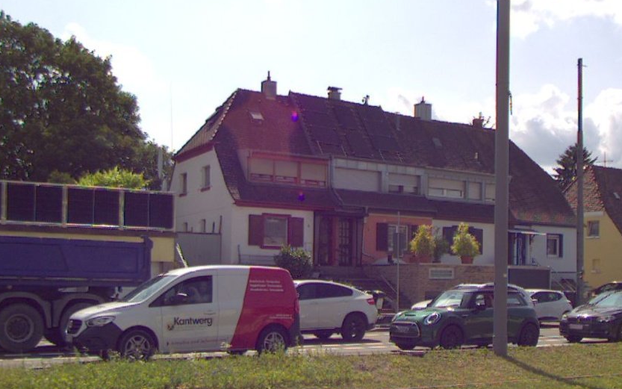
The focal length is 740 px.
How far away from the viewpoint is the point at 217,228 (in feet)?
111

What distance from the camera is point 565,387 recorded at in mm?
10395

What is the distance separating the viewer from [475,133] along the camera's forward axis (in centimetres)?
4620

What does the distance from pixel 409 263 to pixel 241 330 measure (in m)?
19.6

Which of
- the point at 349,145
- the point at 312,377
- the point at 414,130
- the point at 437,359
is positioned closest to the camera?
the point at 312,377

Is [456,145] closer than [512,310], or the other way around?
[512,310]

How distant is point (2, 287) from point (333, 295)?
8.72 metres

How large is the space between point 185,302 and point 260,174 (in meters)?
21.7

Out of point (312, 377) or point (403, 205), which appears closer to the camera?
point (312, 377)

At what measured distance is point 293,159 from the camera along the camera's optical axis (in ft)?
117

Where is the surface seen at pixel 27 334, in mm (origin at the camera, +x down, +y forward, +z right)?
(2905, 15722, -6164)

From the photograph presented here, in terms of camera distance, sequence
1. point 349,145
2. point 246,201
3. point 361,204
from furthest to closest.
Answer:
point 349,145 > point 361,204 > point 246,201

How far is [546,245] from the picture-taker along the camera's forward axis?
143ft

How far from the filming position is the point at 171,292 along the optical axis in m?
13.1

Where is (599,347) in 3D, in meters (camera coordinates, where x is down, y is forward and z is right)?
(3.18, 15.69, 6.23)

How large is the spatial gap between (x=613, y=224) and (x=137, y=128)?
102ft

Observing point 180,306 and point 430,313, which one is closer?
point 180,306

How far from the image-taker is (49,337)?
1753 cm

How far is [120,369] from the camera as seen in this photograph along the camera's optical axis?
10.1 metres

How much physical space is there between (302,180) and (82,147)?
41.9 ft

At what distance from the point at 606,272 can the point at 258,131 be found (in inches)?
1028

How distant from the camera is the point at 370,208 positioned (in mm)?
37051

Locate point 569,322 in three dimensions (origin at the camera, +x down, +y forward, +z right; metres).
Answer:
(3.40, 20.05, 7.12)
